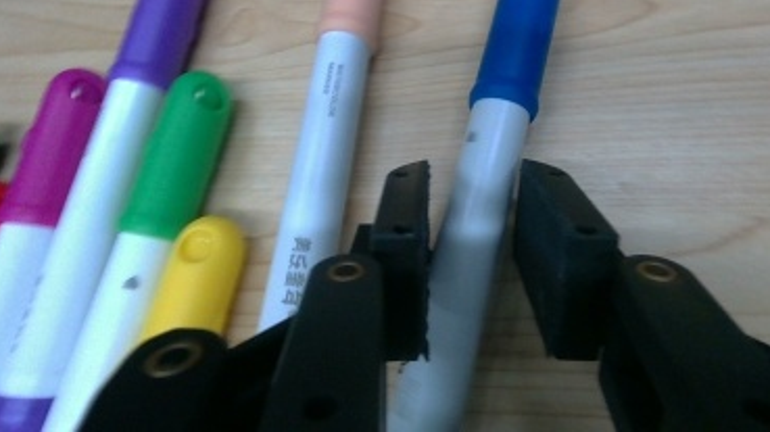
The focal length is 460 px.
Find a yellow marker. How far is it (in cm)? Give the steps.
Location: (197, 276)
Endpoints: (162, 273), (235, 298)
Apparent size = √((235 − 162)² + (298 − 273)²) = 77 px
Real size ≈ 1.7 cm
Distance = focal length × real size ÷ apparent size = 460 × 1.7 ÷ 77 = 10.2 cm
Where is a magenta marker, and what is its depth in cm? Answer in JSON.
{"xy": [44, 172], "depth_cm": 11.9}
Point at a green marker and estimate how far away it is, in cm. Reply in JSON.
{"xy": [165, 172], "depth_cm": 11.4}
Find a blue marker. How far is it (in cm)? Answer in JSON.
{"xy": [487, 182], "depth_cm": 8.9}
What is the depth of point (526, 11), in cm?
9.8
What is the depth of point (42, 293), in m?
0.109
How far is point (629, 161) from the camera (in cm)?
11.4
